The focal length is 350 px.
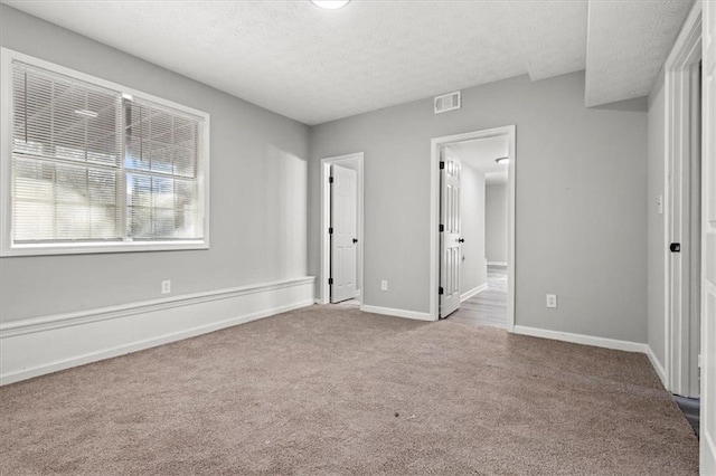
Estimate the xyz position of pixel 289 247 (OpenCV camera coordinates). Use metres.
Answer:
(-0.93, 0.13, 4.72)

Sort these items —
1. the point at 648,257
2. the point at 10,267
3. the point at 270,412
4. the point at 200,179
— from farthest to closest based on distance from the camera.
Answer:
1. the point at 200,179
2. the point at 648,257
3. the point at 10,267
4. the point at 270,412

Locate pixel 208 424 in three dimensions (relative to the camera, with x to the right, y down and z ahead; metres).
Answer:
(-0.78, 0.97, 1.82)

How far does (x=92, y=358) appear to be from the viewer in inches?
108

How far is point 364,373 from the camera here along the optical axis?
249 cm

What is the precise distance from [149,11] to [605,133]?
3.74m

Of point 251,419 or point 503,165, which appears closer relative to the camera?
point 251,419

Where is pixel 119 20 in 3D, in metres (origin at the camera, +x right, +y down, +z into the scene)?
(-1.75, -1.59, 2.56)

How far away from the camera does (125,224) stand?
3047mm

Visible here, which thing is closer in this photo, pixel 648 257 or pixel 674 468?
pixel 674 468

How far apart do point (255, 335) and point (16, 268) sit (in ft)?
6.10

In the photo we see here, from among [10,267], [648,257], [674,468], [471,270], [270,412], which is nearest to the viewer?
[674,468]

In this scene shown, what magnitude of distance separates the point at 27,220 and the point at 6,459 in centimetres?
168

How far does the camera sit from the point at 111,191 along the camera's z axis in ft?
9.69

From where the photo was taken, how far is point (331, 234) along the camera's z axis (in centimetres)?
508

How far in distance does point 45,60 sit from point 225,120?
1.55 metres

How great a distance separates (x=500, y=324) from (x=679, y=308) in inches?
73.2

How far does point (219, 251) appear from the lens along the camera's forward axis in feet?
12.5

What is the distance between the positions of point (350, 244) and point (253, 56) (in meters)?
3.08

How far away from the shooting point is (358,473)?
1440 millimetres

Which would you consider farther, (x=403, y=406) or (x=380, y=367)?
(x=380, y=367)

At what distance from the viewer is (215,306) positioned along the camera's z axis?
3.69 meters

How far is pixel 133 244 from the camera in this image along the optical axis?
3.05 meters
